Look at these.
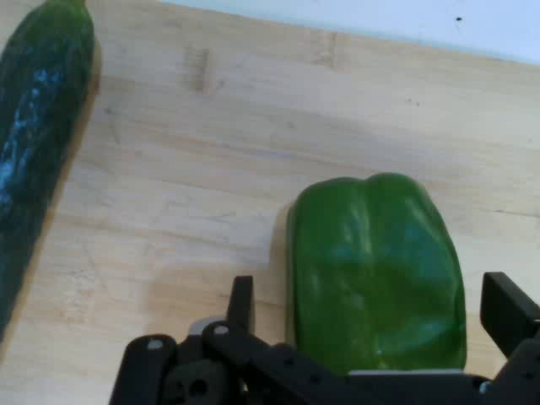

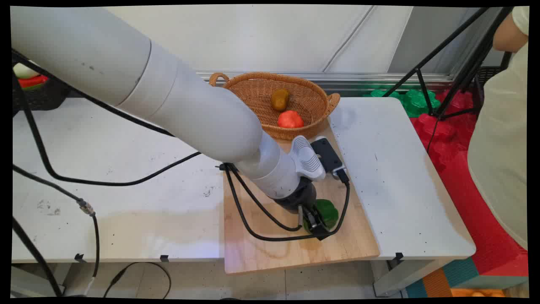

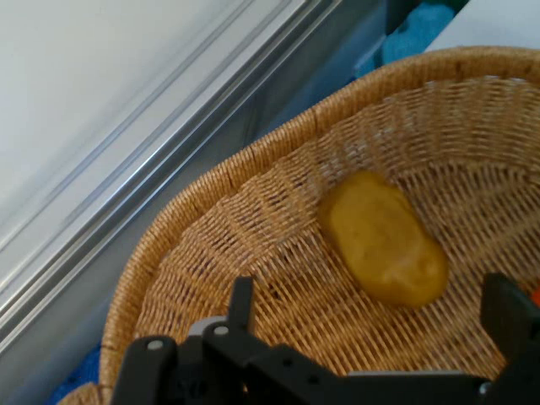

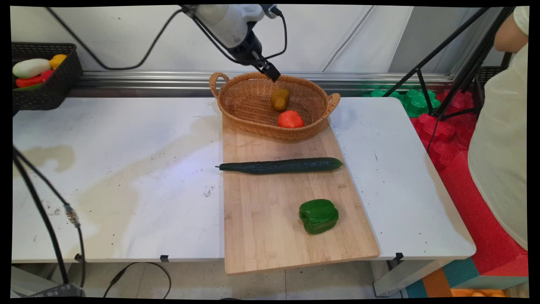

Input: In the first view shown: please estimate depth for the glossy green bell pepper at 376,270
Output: Looks like 7.4 inches.
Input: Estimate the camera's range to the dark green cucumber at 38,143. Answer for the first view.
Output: I'd estimate 8.7 inches.
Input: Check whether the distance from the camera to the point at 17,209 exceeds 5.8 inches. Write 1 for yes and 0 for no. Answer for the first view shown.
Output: 1
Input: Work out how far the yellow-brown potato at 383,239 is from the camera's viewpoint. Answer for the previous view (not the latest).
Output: Depth: 12.3 inches.
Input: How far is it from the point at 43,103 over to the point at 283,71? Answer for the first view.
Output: Somewhere around 4.6 inches.
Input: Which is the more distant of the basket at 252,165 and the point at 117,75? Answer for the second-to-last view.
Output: It's the point at 117,75.
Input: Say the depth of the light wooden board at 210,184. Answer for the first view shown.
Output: Depth: 9.9 inches.
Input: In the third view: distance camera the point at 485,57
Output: I'd estimate 12.2 inches.
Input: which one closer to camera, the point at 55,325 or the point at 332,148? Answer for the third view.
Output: The point at 332,148 is closer.
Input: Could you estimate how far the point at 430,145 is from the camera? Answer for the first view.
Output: Approximately 10.2 inches.
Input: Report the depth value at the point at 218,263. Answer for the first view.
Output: Somewhere near 9.7 inches.
